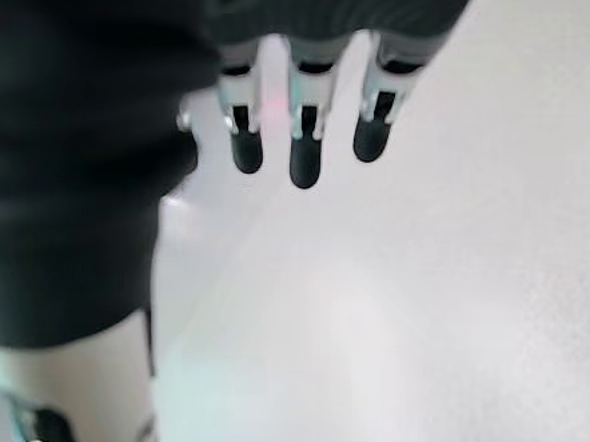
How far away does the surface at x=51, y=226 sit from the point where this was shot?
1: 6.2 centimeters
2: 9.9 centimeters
1: 6.2 centimeters
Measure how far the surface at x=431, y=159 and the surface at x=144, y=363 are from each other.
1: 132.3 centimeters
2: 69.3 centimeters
2: 69.3 centimeters
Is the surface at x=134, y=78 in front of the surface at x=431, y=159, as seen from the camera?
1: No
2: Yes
2: Yes
